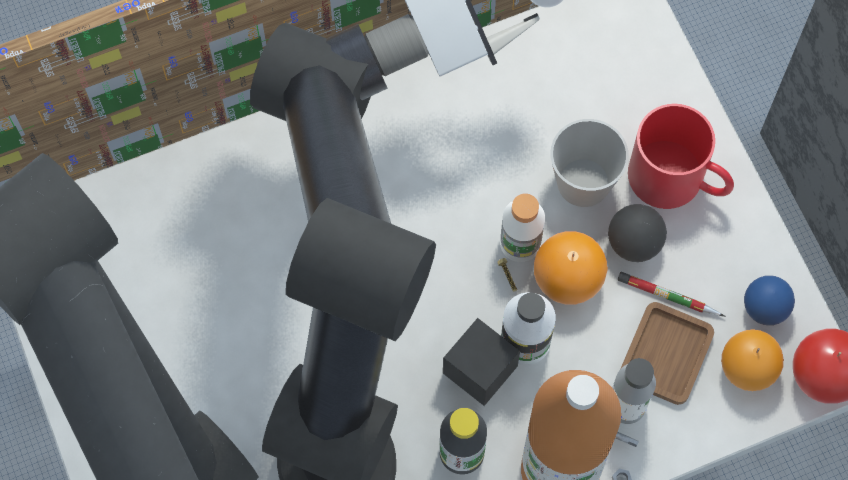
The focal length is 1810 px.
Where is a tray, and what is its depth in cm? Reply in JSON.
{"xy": [671, 349], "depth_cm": 204.8}
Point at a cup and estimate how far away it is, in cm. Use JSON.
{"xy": [588, 160], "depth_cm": 213.0}
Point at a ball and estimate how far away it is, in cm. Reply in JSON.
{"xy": [637, 233], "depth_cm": 203.3}
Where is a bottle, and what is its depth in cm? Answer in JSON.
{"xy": [571, 428], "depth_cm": 174.5}
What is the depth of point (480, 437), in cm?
191.1
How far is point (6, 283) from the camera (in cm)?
141.2
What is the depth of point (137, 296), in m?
2.07
